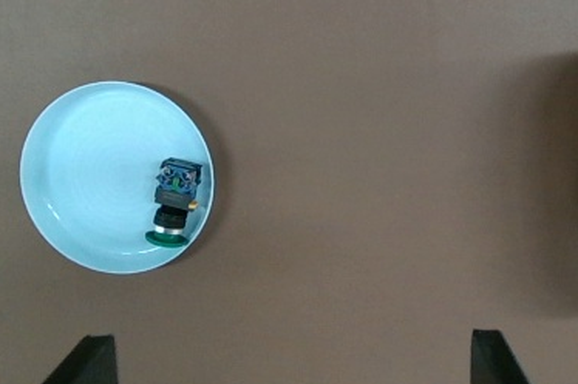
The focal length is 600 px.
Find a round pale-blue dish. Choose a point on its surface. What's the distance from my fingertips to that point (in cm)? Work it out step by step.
Where the fingertips would meet: at (297, 343), depth: about 16.4 cm
Round pale-blue dish: at (82, 202), depth: about 57.8 cm
Forward = object depth - fingertip depth = 57.8 - 16.4 = 41.4 cm
Right of the fingertips: about -23.5 cm
Down from the fingertips: about 2.0 cm
Straight-line distance = sqrt(forward^2 + right^2 + down^2) = sqrt(41.4^2 + (-23.5)^2 + 2.0^2) = 47.6 cm
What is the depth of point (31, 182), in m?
0.565
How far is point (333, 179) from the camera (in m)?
0.566
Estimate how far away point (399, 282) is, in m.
0.575
